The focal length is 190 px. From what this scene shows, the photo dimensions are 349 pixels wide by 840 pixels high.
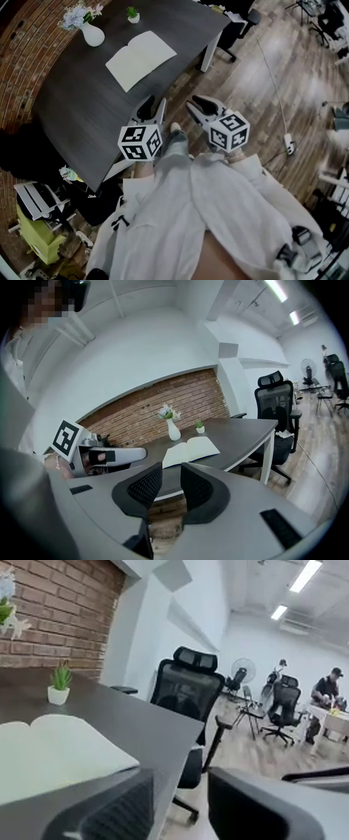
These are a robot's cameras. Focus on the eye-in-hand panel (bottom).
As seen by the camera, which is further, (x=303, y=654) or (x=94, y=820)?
(x=303, y=654)

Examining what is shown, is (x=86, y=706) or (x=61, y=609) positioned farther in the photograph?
(x=61, y=609)

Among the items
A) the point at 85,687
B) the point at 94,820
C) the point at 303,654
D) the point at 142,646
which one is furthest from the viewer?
the point at 303,654

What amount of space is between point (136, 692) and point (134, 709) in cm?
48.3

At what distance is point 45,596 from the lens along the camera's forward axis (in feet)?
2.37

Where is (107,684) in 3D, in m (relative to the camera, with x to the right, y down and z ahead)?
(-0.474, -0.103, 1.319)

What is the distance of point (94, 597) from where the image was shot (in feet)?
3.28

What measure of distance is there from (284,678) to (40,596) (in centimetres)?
341.1

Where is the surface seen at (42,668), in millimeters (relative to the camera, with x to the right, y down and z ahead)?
(-665, -146, 844)

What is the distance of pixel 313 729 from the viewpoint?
3.33m

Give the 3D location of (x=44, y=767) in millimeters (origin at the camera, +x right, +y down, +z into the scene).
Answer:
(-212, 114, 277)

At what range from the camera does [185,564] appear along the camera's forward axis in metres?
1.15

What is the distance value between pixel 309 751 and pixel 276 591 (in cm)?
354.1

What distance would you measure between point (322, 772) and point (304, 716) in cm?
432.0

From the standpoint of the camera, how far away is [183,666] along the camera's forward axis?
4.898ft

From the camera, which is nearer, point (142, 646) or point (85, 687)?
point (85, 687)

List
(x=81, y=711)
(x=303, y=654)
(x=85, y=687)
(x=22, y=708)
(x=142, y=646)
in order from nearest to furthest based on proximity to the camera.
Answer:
(x=22, y=708) → (x=81, y=711) → (x=85, y=687) → (x=142, y=646) → (x=303, y=654)

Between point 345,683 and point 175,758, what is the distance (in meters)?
5.97

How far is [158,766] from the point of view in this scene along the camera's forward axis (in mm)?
417

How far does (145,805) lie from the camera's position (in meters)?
0.10

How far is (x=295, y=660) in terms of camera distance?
441.7 centimetres

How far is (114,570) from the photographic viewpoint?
1.05m

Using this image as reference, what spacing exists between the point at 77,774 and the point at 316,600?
17.031 feet
